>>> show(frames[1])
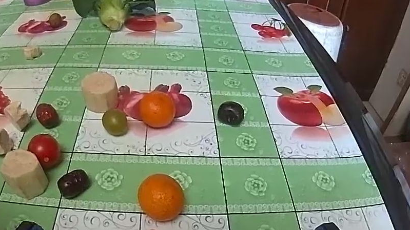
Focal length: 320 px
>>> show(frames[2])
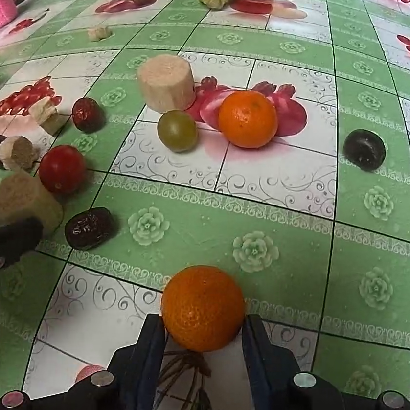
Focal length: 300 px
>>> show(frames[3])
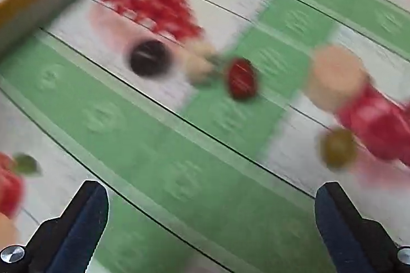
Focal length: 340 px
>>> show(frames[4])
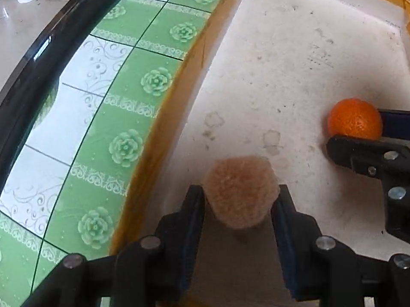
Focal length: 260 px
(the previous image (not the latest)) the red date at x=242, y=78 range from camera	0.207 m.
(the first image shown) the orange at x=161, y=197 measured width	0.034 m.
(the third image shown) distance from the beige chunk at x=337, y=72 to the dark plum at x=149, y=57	0.126 m.
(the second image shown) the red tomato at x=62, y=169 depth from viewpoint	0.154 m.
